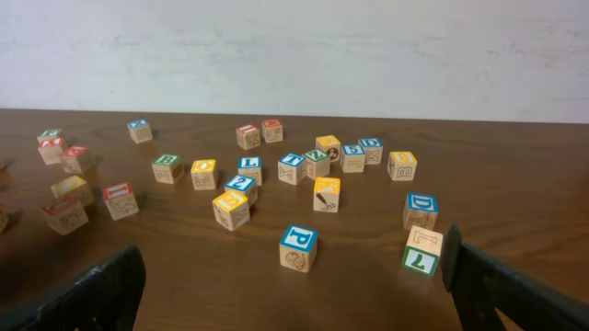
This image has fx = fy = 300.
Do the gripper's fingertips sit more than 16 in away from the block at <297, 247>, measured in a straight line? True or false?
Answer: false
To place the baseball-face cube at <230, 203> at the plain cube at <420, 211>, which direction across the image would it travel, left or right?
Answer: right
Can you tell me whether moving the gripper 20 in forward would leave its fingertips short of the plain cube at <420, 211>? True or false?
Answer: false
